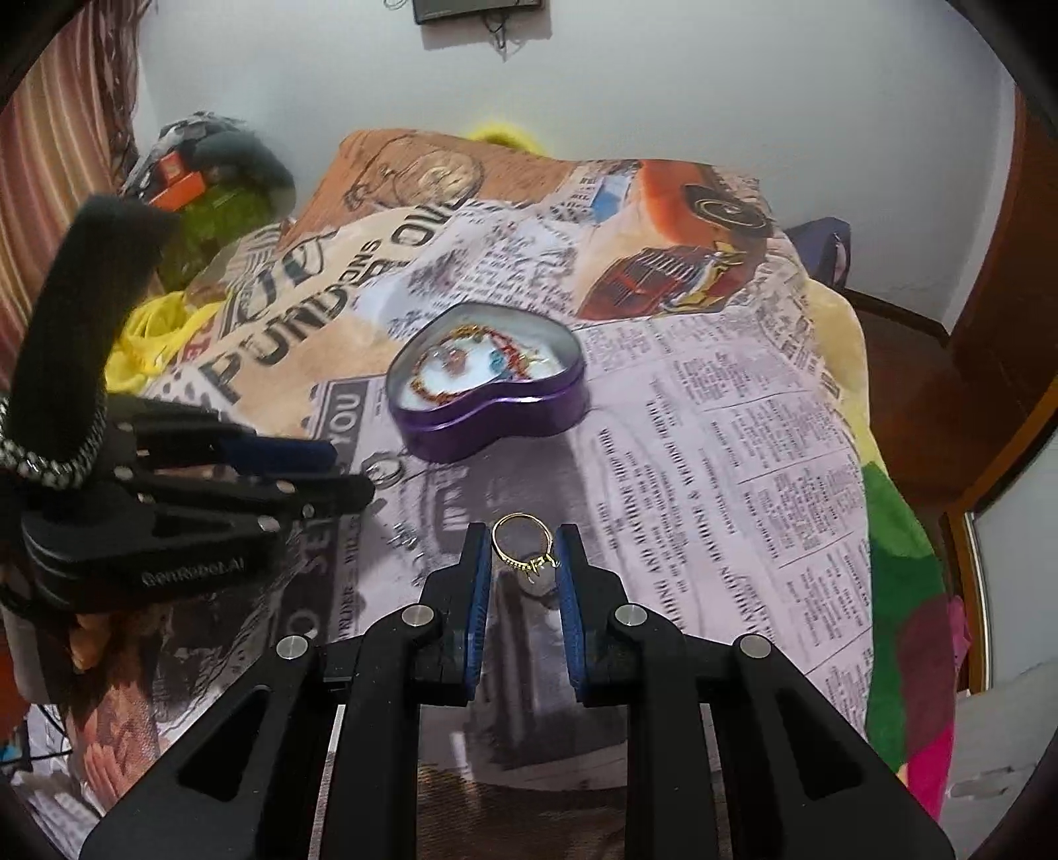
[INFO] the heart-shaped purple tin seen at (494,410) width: 9.6 centimetres
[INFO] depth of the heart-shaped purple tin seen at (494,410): 18.9 centimetres
